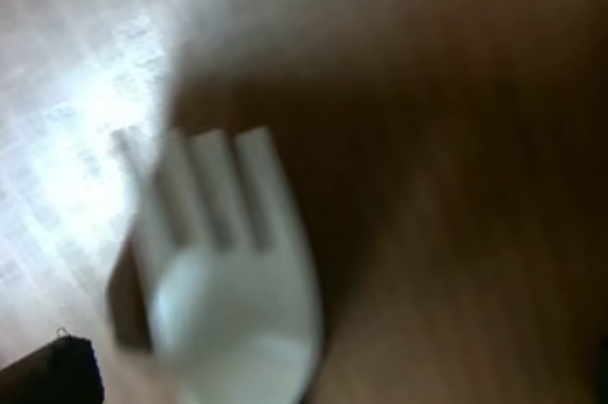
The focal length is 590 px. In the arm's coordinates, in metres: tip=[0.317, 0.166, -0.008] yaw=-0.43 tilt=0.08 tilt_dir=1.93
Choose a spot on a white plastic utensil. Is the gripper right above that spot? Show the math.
White plastic utensil: pixel (221, 244)
Going straight down, the gripper lands at: (335, 350)
Offset right in the picture ≈ -0.017 m
Offset up in the picture ≈ 0.023 m
Picture right, in the arm's axes = (cos(yaw), sin(yaw)) = (cos(-0.43), sin(-0.43)) = (0.909, -0.417)
Picture up, in the arm's axes = (-sin(yaw), cos(yaw)) = (0.417, 0.909)
Move = offset right * picture right + offset up * picture up = -0.017 * (0.909, -0.417) + 0.023 * (0.417, 0.909) = (-0.006, 0.028) m
New position = tip + move = (0.317, 0.166) + (-0.006, 0.028) = (0.311, 0.194) m
Length of the move = sqrt((-0.006)^2 + 0.028^2) = 0.029 m
Lined up (within 0.02 m)? 0.029 >= 0.02, so no
